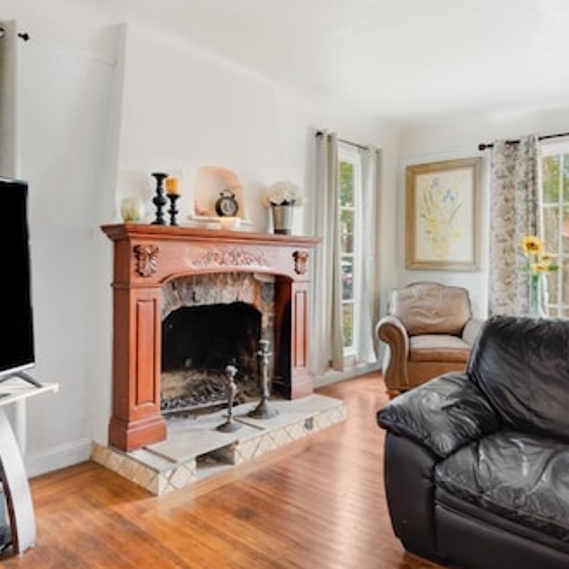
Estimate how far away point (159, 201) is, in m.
2.943
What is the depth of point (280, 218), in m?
3.713
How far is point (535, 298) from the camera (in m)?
4.395
